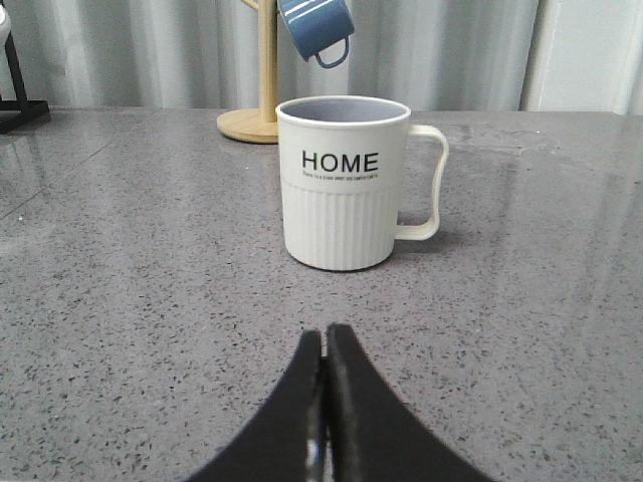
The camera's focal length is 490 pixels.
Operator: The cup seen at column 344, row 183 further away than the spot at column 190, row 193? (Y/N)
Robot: N
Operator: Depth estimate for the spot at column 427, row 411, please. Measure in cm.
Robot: 21.5 cm
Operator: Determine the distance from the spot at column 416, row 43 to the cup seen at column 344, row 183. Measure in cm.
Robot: 54.4 cm
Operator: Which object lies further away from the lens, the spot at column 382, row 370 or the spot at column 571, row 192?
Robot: The spot at column 571, row 192
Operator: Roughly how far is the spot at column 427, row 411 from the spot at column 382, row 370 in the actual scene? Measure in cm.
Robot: 3.0 cm
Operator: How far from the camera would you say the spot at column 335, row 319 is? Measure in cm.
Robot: 27.3 cm
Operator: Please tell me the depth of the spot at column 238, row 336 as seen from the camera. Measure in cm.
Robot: 25.8 cm
